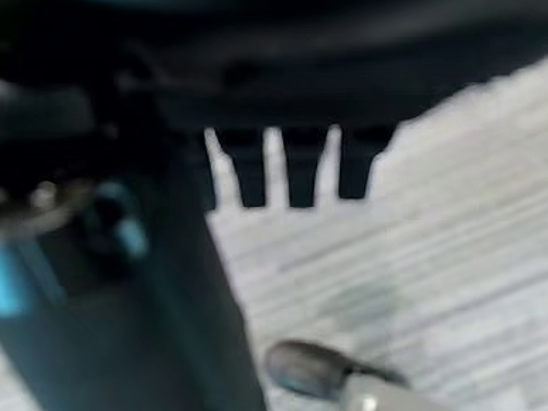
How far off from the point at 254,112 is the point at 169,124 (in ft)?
0.045

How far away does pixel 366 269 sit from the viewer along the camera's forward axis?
581mm

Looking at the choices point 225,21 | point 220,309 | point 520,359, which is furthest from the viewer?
point 520,359

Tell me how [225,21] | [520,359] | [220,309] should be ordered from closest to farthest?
[225,21]
[220,309]
[520,359]

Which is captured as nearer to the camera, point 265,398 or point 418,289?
point 265,398

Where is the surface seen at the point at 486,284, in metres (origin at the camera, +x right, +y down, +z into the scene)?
(0.286, 0.106, 0.562)

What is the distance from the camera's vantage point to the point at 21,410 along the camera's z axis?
0.595 metres

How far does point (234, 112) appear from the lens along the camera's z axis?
0.064m

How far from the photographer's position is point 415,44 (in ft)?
0.170

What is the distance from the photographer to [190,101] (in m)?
0.061

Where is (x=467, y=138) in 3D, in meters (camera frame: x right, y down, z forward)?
(0.272, -0.094, 0.587)

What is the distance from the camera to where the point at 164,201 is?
0.063 m

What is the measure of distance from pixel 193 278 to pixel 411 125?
585 mm

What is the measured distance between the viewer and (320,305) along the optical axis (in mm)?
582

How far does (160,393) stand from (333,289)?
0.535m

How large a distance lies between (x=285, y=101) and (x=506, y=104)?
63.1 centimetres

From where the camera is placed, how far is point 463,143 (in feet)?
1.925

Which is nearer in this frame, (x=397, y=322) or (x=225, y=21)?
(x=225, y=21)

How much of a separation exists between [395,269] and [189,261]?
547mm

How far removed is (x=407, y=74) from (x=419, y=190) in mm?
561

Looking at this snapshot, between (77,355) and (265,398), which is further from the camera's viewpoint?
(265,398)

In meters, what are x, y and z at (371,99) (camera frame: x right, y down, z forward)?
(0.014, -0.015, 0.061)

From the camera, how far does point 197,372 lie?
67mm
